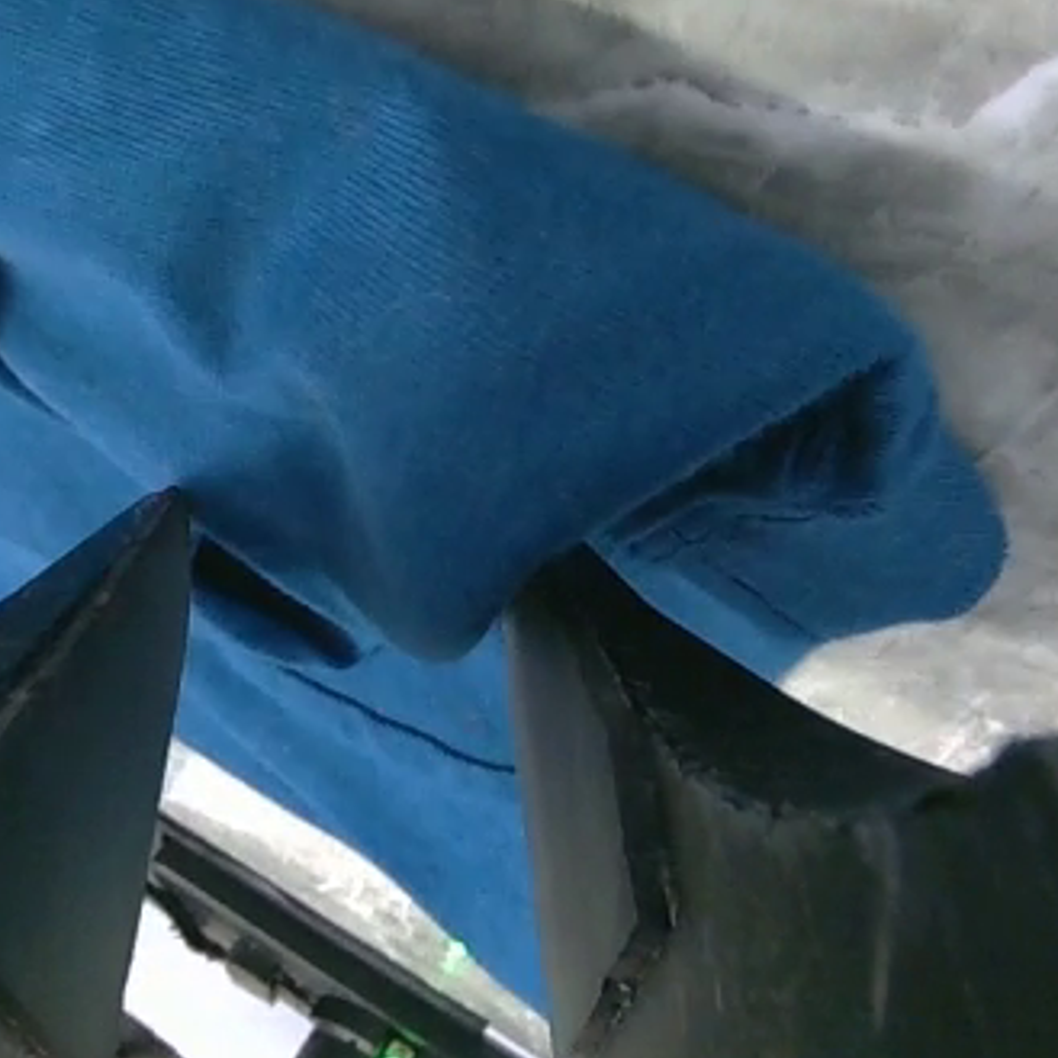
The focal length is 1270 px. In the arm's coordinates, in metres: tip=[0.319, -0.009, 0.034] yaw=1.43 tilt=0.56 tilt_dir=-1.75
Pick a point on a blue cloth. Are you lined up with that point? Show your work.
Blue cloth: at (8, 236)
Spot straight below the gripper: (341, 523)
Offset right in the picture ≈ -0.038 m
Offset up in the picture ≈ 0.031 m
Picture right, in the arm's axes = (cos(yaw), sin(yaw)) = (cos(1.43), sin(1.43)) = (0.140, 0.990)
Picture up, in the arm's axes = (-sin(yaw), cos(yaw)) = (-0.990, 0.140)
Move = offset right · picture right + offset up · picture up = -0.038 · (0.140, 0.990) + 0.031 · (-0.990, 0.140) = (-0.036, -0.033) m
New position = tip + move = (0.319, -0.009) + (-0.036, -0.033) = (0.283, -0.042) m
Distance to move = √((-0.036)² + (-0.033)²) = 0.049 m
Lined up (within 0.02 m)? 0.049 ≥ 0.02, so no
